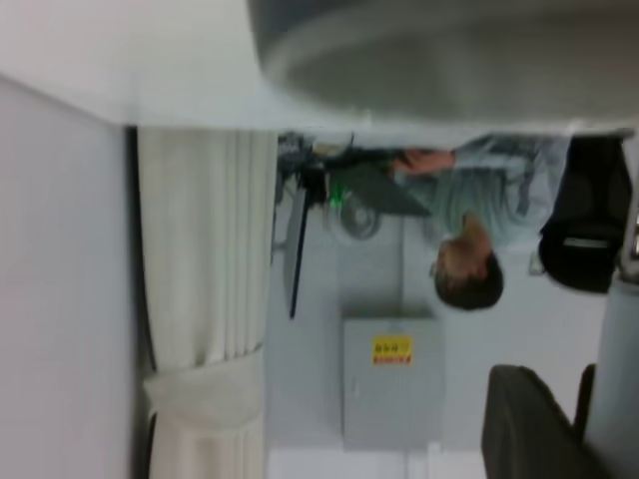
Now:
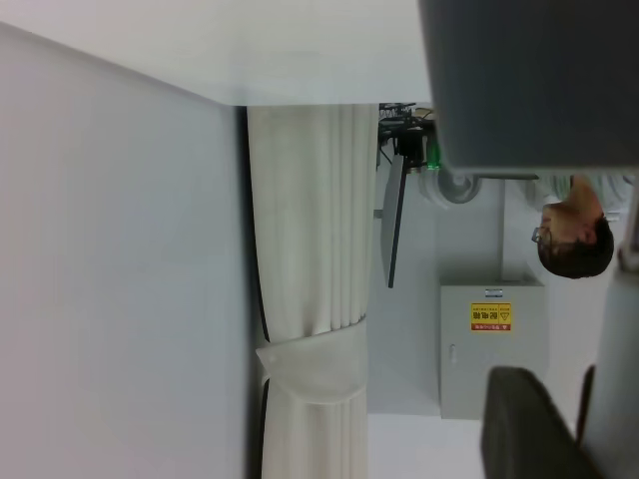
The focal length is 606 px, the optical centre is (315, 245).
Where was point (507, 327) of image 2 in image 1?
[407, 360]
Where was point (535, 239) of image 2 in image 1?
[432, 274]
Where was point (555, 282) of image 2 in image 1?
[450, 317]
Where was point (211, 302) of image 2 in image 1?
[91, 329]
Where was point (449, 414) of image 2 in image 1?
[352, 450]
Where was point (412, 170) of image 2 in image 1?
[315, 205]
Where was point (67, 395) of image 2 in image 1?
out of view
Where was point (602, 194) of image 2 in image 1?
[491, 232]
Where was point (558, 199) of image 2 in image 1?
[452, 235]
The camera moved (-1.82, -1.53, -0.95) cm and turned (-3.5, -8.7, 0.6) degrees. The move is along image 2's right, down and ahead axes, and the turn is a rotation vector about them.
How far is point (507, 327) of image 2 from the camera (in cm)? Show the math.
Same point in image 1: (407, 360)
Lens distortion: small
Corrected for the turn = (407, 360) rotated by (3.5, 8.7, -0.6) degrees = (504, 324)
Shift in x = 504 - 507 = -3 px, too small to triangulate
Estimated depth ≈ 353.7 cm
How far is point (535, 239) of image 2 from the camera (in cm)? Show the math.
Same point in image 1: (432, 274)
Lens distortion: small
Corrected for the turn = (432, 274) rotated by (3.5, 8.7, -0.6) degrees = (531, 236)
Shift in x = 531 - 535 = -4 px, too small to triangulate
Estimated depth ≈ 226.2 cm
